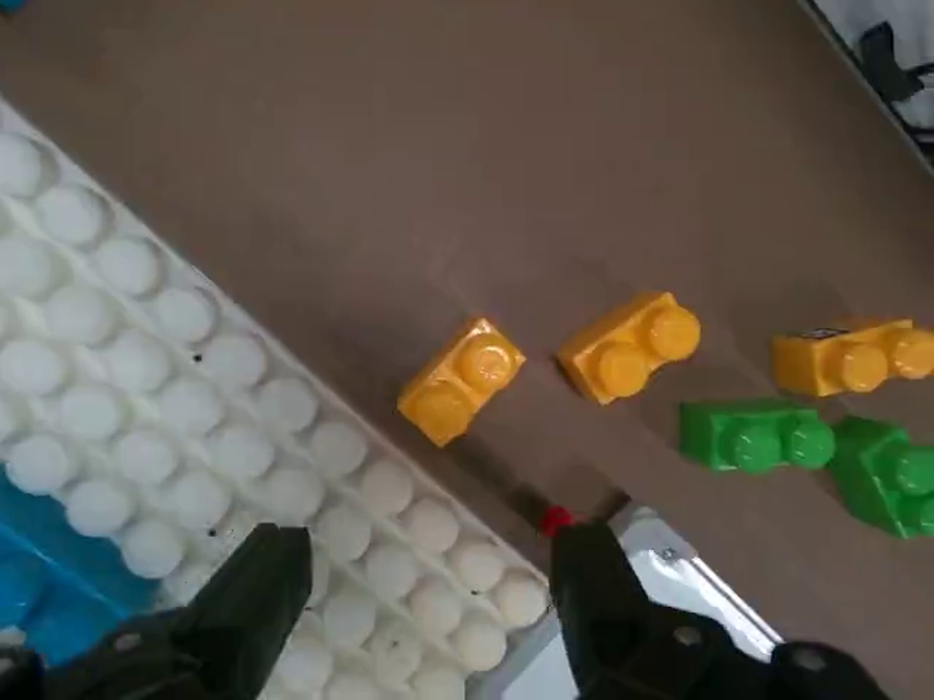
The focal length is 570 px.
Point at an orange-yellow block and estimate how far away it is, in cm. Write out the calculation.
Position in the image: (442, 400)
Endpoints: (417, 426), (505, 336)
Apparent size = sqrt((505 - 417)^2 + (426 - 336)^2) = 126 px
Real size ≈ 5.9 cm
Distance = focal length * real size / apparent size = 570 * 5.9 / 126 = 26.7 cm
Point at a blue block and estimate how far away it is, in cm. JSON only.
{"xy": [69, 589], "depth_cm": 23.5}
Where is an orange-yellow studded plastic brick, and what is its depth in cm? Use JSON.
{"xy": [841, 358], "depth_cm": 29.5}
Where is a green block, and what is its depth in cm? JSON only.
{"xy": [753, 436], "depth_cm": 28.7}
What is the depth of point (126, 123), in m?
0.279
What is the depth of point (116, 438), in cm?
26.4
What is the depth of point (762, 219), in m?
0.334
